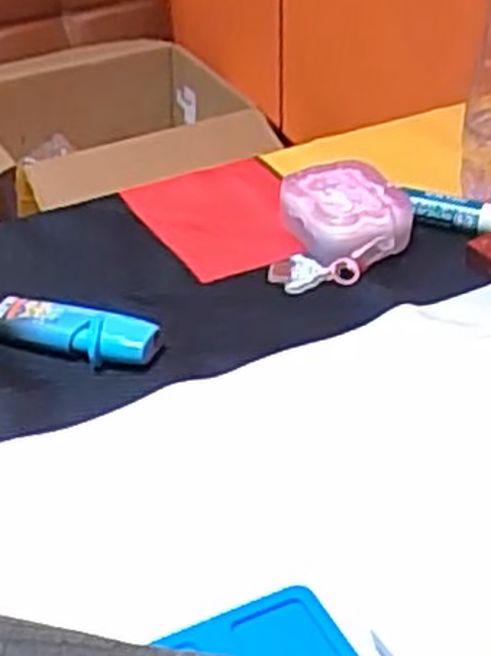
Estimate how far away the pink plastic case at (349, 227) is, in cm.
46.8
